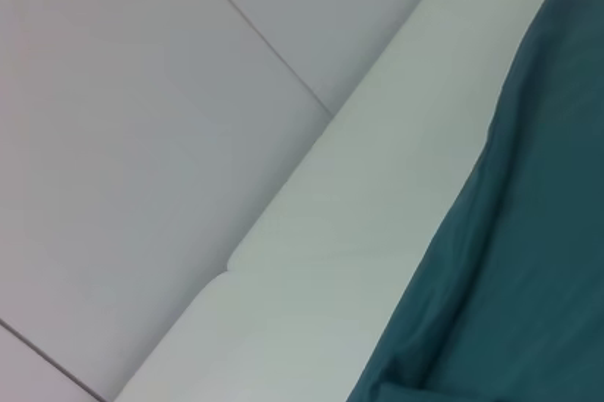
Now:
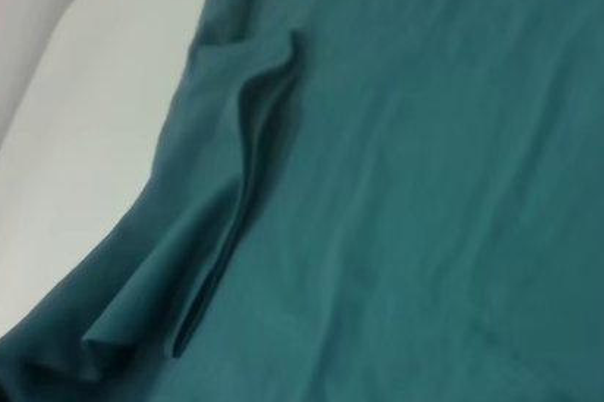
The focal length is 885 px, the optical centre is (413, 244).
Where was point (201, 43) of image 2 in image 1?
[385, 377]
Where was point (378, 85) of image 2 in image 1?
out of view
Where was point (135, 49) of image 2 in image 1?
[295, 342]
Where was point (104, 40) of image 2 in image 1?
[261, 319]
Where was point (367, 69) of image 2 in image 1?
out of view
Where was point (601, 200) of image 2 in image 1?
out of view
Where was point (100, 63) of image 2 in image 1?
[251, 343]
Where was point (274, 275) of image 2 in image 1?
out of view
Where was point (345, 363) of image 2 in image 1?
out of view
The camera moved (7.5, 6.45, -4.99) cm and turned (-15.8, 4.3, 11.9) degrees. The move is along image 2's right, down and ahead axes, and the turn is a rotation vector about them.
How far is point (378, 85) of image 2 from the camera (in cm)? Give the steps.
In image 1: out of view, so can't triangulate
Depth by eye ≈ 41.1 cm
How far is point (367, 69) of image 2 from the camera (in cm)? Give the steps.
In image 1: out of view, so can't triangulate
Depth by eye ≈ 42.4 cm
